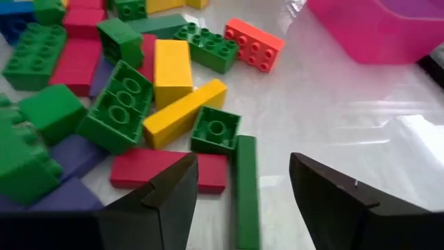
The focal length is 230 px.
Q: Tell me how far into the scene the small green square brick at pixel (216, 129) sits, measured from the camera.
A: Somewhere near 17.5 cm.
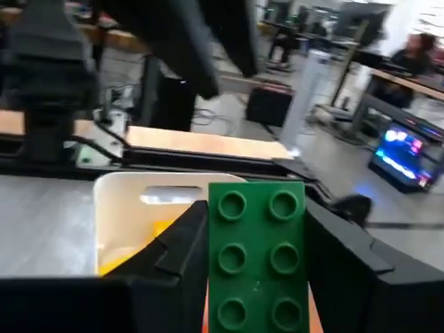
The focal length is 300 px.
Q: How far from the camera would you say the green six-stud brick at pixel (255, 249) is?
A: Somewhere near 9.5 cm.
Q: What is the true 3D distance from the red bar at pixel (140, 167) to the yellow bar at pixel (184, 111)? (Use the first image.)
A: Estimated: 5.0 cm.
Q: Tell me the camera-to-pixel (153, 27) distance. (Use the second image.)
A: Close to 14.1 cm.
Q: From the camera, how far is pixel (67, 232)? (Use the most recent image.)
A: That's 28.9 cm.
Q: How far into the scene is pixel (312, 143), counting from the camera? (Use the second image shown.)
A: Somewhere near 323.7 cm.
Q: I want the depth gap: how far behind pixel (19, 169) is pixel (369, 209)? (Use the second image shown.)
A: 8.8 cm farther.
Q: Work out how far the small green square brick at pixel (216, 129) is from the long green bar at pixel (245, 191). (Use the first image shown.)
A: It's about 5.2 cm.
